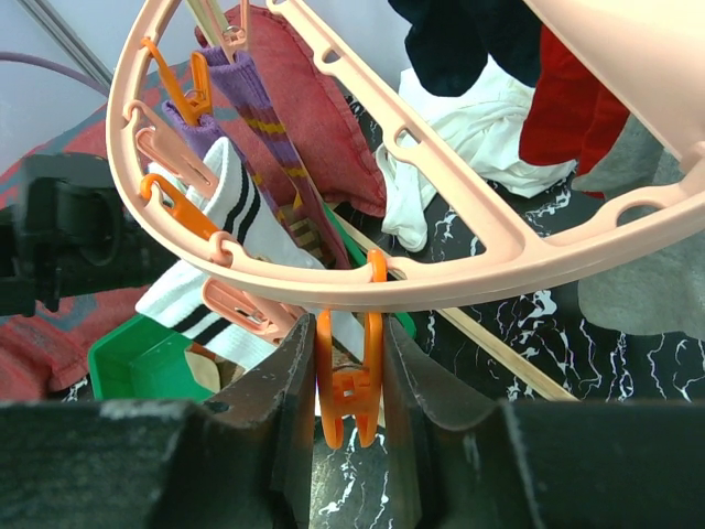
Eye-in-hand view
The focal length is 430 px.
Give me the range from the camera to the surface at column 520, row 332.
48.3cm.
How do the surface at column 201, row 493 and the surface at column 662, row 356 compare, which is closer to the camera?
The surface at column 201, row 493.
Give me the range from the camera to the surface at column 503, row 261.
10.9cm.
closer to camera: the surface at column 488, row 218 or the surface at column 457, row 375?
The surface at column 488, row 218.
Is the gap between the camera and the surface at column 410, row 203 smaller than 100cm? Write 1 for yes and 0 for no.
1
